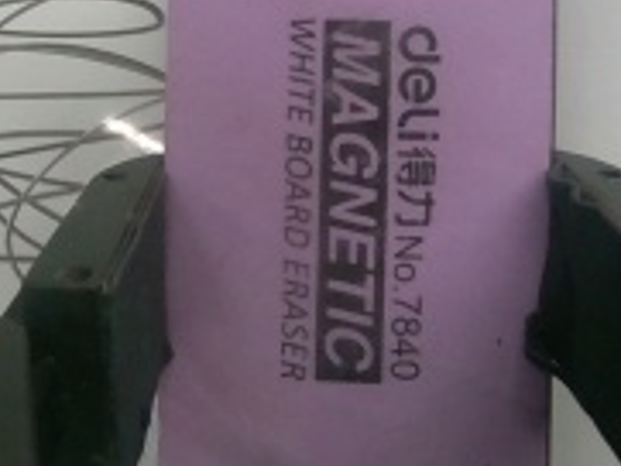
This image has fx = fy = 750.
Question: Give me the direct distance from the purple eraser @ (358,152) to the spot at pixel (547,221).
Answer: The distance is about 2.5cm.

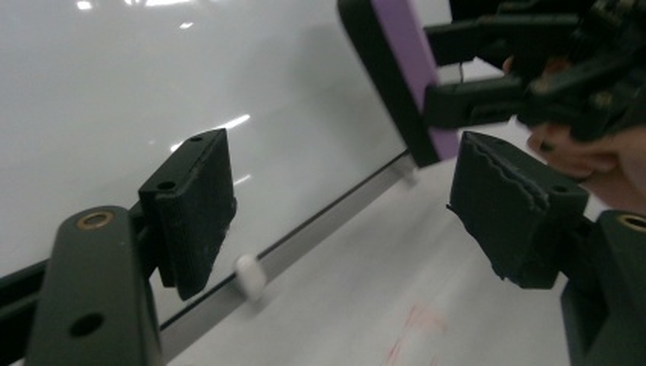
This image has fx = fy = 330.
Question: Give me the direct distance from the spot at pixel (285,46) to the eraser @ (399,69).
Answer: The distance is about 7.8cm.

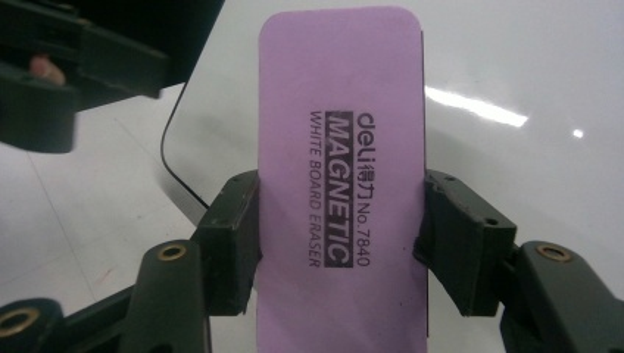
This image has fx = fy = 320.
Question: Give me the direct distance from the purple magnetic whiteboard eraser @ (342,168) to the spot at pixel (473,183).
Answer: The distance is about 7.6cm.

